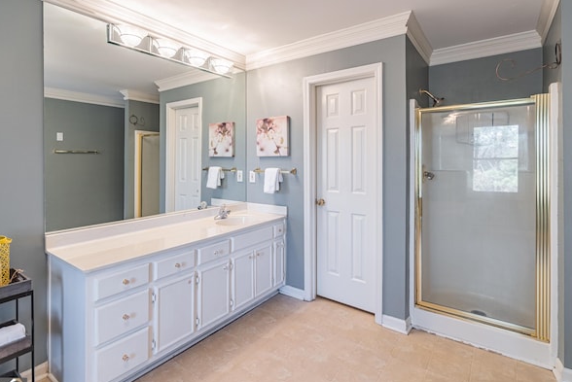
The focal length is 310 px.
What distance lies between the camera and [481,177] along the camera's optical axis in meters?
2.63

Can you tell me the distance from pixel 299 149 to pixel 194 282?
60.6 inches

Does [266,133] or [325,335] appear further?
[266,133]

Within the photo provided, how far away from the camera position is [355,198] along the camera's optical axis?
2.84 metres

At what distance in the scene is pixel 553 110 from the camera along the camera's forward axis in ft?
6.81

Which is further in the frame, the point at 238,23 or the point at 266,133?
the point at 266,133

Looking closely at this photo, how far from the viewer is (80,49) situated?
6.75 ft

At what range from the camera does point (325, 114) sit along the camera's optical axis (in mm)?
2960

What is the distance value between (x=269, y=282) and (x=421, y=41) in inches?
99.7

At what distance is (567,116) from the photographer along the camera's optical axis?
6.36 ft

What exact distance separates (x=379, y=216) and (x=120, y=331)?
198 cm

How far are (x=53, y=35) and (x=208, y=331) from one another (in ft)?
7.41

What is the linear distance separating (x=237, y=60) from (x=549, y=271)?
308 centimetres

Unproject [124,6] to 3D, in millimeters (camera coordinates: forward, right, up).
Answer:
(2166, -1137, 1295)

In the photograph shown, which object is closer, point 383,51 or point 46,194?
point 46,194

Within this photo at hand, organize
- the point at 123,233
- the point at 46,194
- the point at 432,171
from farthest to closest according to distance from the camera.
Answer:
the point at 432,171
the point at 123,233
the point at 46,194

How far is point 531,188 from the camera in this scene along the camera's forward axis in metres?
2.40

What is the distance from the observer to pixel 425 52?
2.97m

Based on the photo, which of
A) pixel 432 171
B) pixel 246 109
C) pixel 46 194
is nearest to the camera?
pixel 46 194

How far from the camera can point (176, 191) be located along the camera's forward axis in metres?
2.73

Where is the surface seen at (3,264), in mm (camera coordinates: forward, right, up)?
(1560, -1445, -378)

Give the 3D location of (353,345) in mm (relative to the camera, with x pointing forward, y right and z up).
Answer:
(2318, 493, -1133)

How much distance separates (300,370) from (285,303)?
0.96 m
